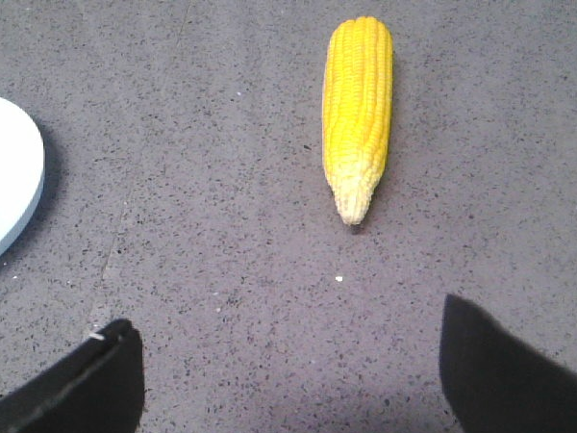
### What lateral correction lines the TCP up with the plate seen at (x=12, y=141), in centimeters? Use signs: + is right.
-20.4

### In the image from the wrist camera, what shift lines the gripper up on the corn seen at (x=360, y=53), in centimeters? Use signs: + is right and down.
[4.9, -6.3]

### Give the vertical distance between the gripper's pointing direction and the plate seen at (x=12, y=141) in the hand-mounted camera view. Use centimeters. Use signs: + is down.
-0.2

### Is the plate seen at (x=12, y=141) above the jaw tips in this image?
yes

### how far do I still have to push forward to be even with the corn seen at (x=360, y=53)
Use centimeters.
26.7

